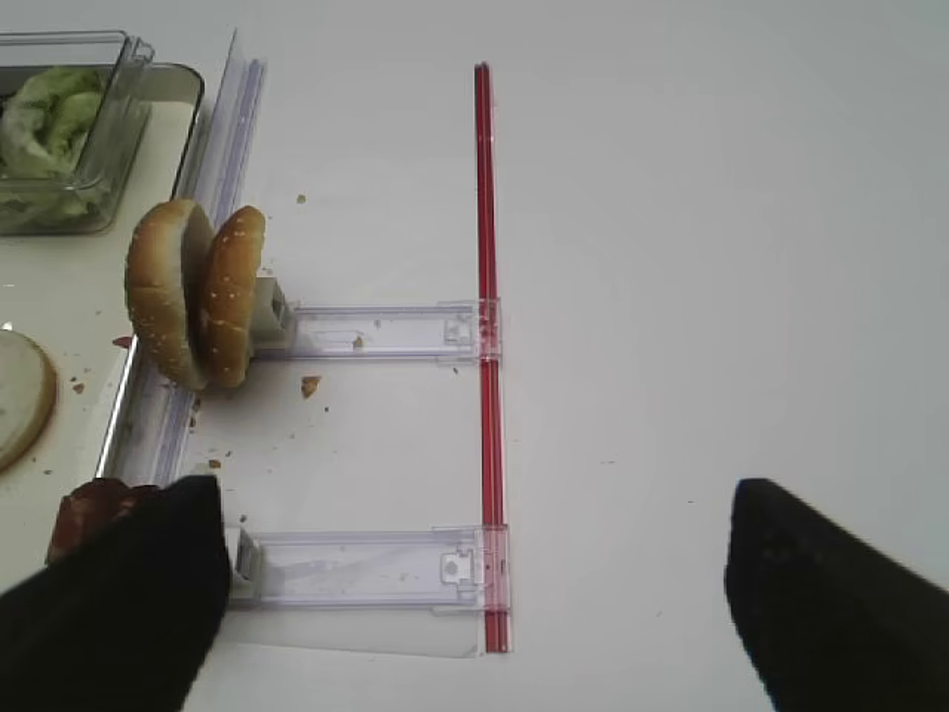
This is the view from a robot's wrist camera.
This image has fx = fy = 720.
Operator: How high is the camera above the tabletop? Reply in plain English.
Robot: The camera is at 35 cm.
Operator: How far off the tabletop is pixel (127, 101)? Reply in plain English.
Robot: It's 3 cm up.
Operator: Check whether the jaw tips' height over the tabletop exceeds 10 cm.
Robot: yes
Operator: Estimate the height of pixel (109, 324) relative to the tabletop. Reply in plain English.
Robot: It's 0 cm up.
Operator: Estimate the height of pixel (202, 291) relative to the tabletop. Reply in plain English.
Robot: It's 7 cm up.
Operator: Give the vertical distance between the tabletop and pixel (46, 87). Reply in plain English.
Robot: It's 5 cm up.
